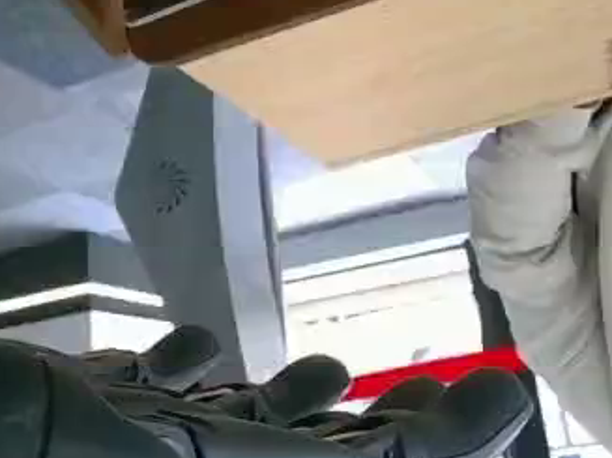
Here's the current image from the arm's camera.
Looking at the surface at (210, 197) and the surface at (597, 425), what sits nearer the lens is the surface at (597, 425).
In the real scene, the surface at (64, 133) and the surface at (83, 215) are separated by 0.8 m, point to point.
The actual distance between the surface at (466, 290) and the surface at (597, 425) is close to 2.9 m.
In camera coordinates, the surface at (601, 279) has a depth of 0.9 m.
